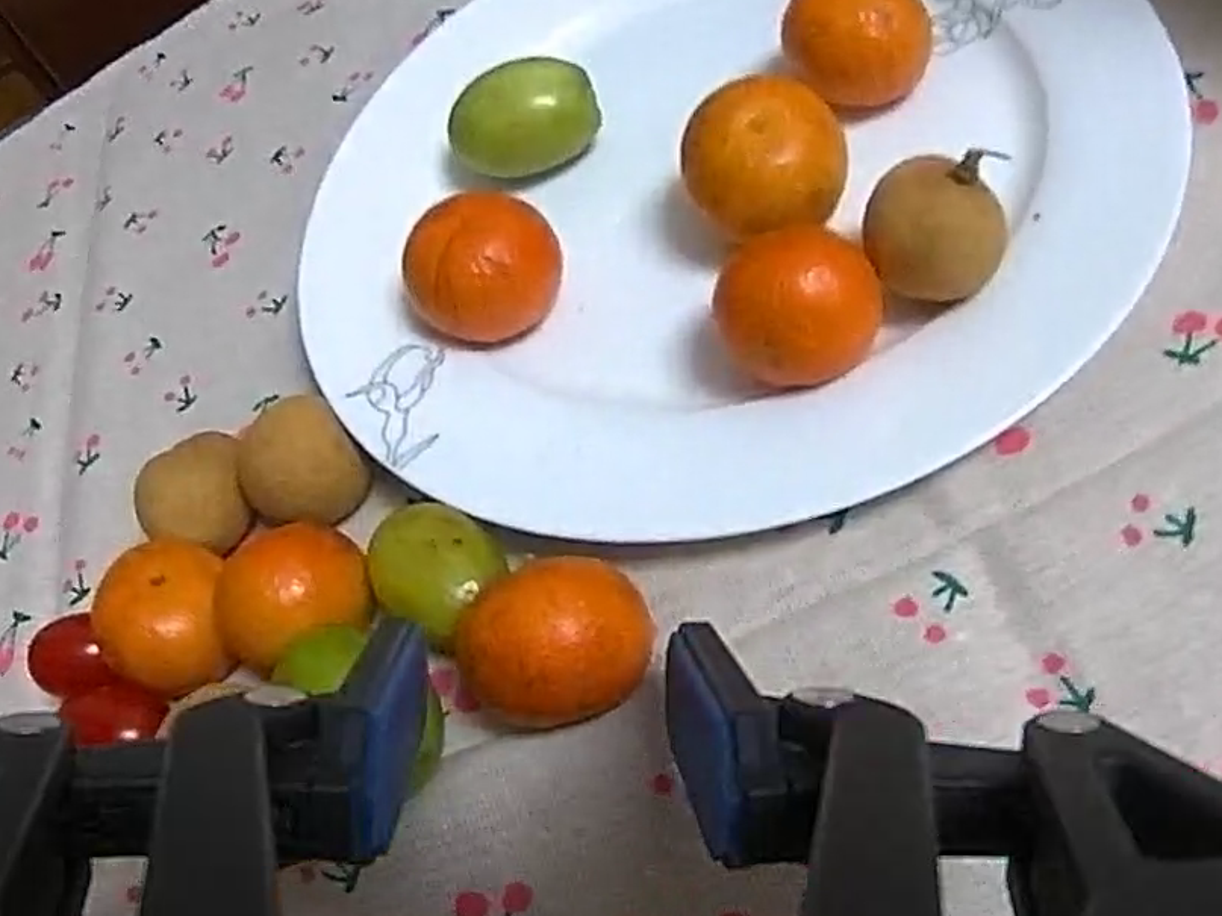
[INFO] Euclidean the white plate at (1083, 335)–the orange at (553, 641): 10 cm
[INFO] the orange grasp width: 3 cm
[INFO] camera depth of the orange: 17 cm
